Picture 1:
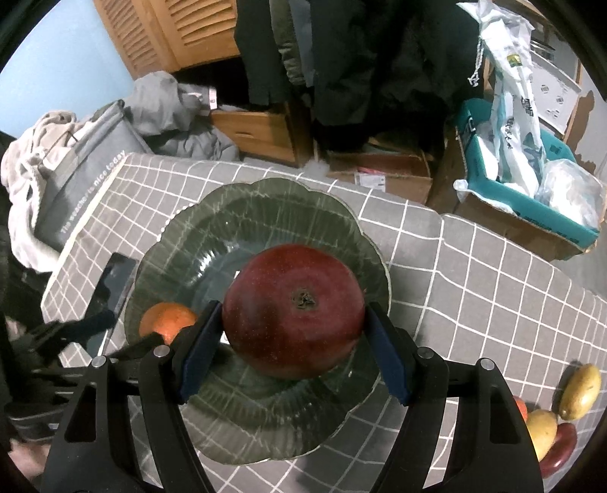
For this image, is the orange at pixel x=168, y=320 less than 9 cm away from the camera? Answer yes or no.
no
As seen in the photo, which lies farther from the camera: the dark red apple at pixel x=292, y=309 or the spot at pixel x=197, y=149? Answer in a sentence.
The spot at pixel x=197, y=149 is further.
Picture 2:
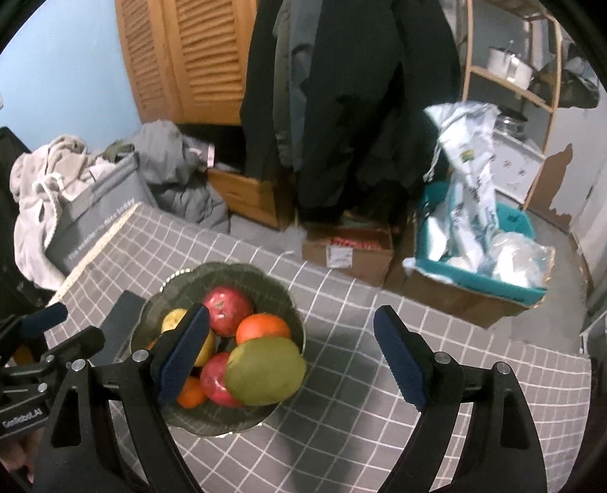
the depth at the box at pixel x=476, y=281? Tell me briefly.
Looks like 38 cm.
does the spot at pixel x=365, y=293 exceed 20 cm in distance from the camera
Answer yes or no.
yes
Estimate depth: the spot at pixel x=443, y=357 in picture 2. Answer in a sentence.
It's 7 cm away.
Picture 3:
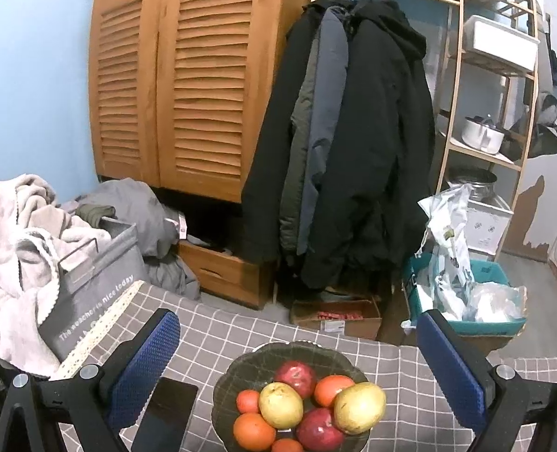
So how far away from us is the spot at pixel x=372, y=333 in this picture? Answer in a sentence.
I'd say 84 cm.
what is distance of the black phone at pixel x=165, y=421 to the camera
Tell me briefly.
Depth: 34 cm.
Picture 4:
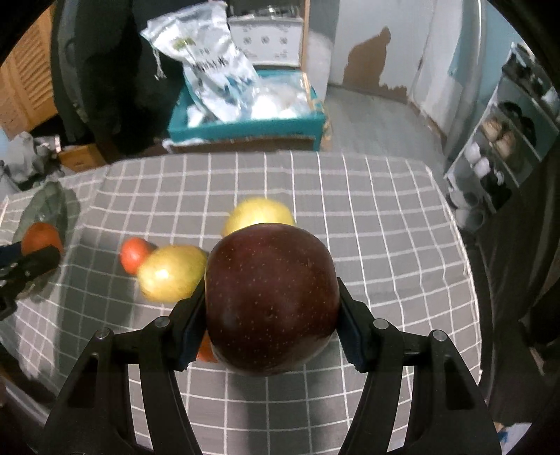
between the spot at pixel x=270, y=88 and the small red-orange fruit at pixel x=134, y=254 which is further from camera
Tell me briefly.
Looks like the spot at pixel x=270, y=88.
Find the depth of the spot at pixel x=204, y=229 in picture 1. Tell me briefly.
Approximately 27 cm.
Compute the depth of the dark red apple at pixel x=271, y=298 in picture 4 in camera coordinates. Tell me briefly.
8 cm.
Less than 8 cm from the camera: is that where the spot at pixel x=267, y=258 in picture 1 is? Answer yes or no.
no
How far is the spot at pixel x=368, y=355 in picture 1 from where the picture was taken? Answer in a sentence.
It's 15 cm away.
